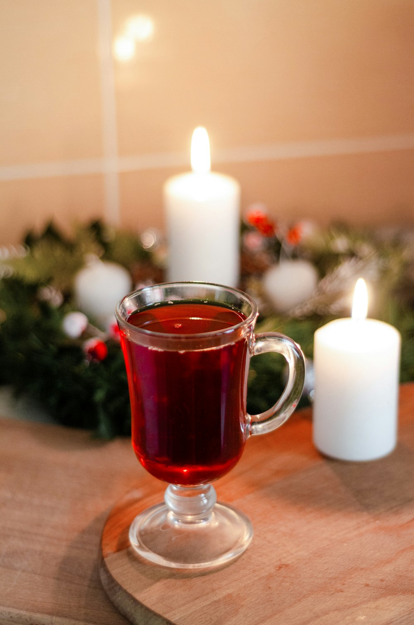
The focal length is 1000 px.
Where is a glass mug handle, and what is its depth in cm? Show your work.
Location: (290, 388)
Endpoints: (270, 431), (285, 335)
Span in the image = sqrt((285 - 270)**2 + (431 - 335)**2) = 97 px
Physical span ~ 5.5 cm
Depth = focal length * physical span / span in the image = 1000 * 5.5 / 97 = 56.7 cm
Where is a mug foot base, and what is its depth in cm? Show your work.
Location: (191, 537)
Endpoints: (129, 538), (252, 537)
Span in the image = sqrt((252 - 129)**2 + (538 - 537)**2) = 123 px
Physical span ~ 7.0 cm
Depth = focal length * physical span / span in the image = 1000 * 7.0 / 123 = 56.9 cm
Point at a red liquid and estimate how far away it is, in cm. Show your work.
Location: (187, 396)
Endpoints: (186, 302), (188, 485)
Span in the image = sqrt((188 - 186)**2 + (485 - 302)**2) = 183 px
Physical span ~ 9.8 cm
Depth = focal length * physical span / span in the image = 1000 * 9.8 / 183 = 53.6 cm
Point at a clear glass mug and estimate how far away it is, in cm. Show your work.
Location: (195, 412)
Endpoints: (190, 567), (200, 282)
Span in the image = sqrt((200 - 190)**2 + (567 - 282)**2) = 285 px
Physical span ~ 15.7 cm
Depth = focal length * physical span / span in the image = 1000 * 15.7 / 285 = 55.1 cm
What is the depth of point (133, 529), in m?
0.575
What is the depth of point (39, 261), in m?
0.797
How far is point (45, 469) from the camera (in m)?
0.637
